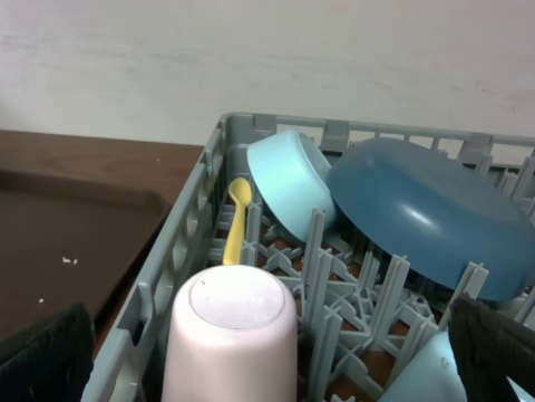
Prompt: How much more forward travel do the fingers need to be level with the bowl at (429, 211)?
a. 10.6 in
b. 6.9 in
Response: b

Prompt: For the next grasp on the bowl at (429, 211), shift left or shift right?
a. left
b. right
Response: b

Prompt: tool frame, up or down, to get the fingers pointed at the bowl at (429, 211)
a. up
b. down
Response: b

